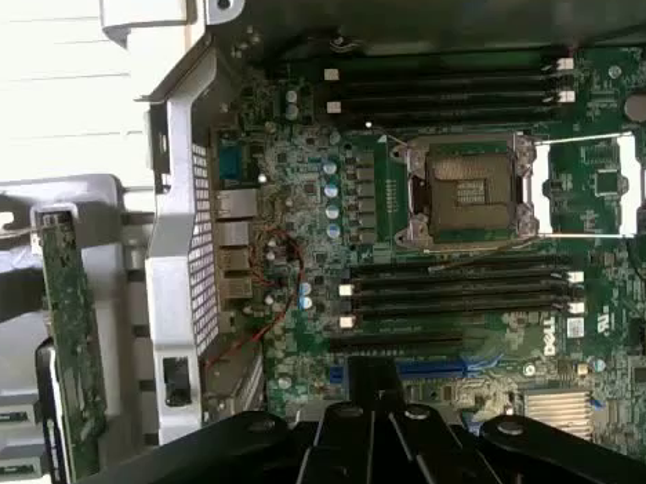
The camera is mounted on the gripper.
Need to know if the point at <218, 447> is further from the camera than the gpu at pixel <72, 341>.
nope
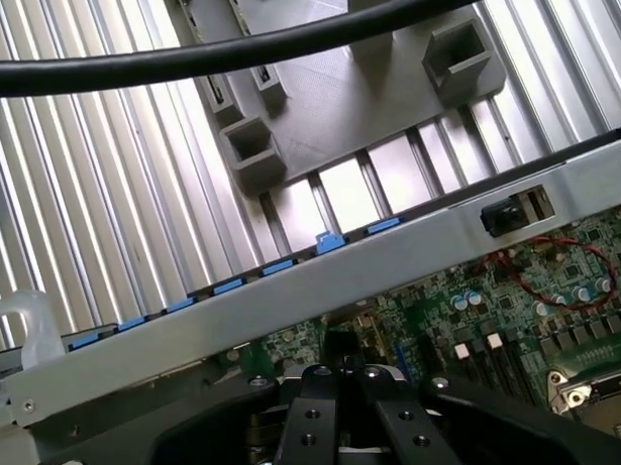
Need to know if the point at <29, 239> is further from the camera than the point at <503, 220>.
yep
